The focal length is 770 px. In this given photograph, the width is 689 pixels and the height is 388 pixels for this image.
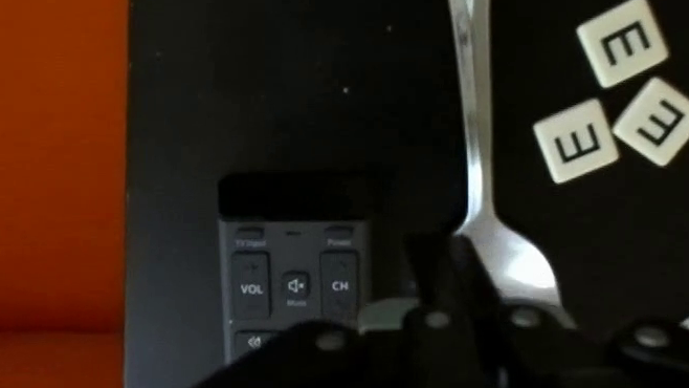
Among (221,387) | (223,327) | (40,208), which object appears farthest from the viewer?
(40,208)

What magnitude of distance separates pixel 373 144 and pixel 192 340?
85 mm

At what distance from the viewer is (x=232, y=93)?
0.220 metres

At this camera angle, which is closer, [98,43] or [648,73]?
[648,73]

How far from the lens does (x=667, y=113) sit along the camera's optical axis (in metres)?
0.218

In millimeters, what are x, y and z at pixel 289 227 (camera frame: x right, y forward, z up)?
(-15, 213, -9)

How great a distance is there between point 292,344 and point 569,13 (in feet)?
0.446

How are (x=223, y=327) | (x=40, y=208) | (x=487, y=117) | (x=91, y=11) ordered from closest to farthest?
1. (x=487, y=117)
2. (x=223, y=327)
3. (x=91, y=11)
4. (x=40, y=208)

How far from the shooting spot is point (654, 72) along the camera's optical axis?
21.5 centimetres

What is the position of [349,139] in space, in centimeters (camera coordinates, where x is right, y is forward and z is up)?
(0.1, 22.3, 1.6)

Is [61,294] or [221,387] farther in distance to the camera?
[61,294]

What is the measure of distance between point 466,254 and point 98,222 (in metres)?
0.584

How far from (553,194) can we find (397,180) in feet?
0.148

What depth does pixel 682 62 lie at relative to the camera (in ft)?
0.704

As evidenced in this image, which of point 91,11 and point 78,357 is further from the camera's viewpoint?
point 78,357

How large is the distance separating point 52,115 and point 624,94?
55.4 centimetres

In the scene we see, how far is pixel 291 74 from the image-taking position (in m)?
0.218

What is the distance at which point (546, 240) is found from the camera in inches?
9.04

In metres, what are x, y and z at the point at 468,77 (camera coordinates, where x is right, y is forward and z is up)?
(0.034, 0.212, 0.032)

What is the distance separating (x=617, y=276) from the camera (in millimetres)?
232

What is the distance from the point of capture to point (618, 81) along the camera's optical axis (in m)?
0.216

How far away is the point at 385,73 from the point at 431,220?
46 millimetres

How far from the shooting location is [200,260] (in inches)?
9.23
